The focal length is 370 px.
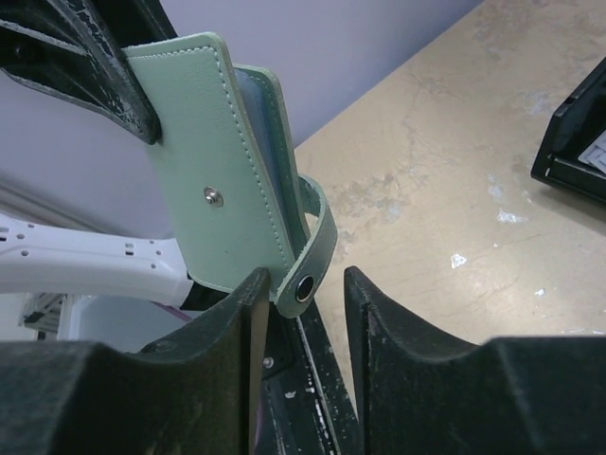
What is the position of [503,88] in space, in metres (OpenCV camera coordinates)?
(0.249, -0.184, 0.472)

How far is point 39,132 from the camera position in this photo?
0.55 meters

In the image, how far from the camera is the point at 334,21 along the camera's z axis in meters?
0.55

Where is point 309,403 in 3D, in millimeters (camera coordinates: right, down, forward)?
(0, 202, 438)

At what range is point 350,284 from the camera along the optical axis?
0.12 m

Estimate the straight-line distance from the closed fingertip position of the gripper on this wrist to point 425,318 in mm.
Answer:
297

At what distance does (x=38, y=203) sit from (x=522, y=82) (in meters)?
0.75

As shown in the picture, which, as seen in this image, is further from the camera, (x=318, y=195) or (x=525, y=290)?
(x=525, y=290)

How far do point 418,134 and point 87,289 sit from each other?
0.45 meters

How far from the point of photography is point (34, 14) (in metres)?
0.14

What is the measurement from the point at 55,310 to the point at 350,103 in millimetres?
983

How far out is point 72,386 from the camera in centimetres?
3.2

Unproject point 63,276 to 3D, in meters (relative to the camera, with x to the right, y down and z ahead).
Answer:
(-0.232, 0.041, 0.347)

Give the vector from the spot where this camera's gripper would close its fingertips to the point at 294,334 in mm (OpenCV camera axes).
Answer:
(-19, 118, 341)

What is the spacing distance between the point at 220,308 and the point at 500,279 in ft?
1.17

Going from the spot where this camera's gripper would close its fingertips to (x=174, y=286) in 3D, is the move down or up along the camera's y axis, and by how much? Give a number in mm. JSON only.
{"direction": "down", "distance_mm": 43}

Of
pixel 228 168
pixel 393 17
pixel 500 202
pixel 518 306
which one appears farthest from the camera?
pixel 393 17

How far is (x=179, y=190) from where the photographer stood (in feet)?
0.49

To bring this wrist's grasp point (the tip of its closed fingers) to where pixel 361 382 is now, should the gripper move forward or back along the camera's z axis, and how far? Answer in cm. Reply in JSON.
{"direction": "back", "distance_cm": 4.5}

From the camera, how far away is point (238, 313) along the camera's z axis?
0.308 ft

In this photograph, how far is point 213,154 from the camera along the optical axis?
12.5 cm

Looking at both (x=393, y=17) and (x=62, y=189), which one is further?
(x=62, y=189)

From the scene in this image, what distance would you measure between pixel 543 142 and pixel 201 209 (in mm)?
349

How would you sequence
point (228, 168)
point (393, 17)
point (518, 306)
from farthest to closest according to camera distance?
point (393, 17), point (518, 306), point (228, 168)

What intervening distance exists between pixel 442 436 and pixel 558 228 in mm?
394

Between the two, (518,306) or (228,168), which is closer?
(228,168)

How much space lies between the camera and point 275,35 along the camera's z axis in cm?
54.3
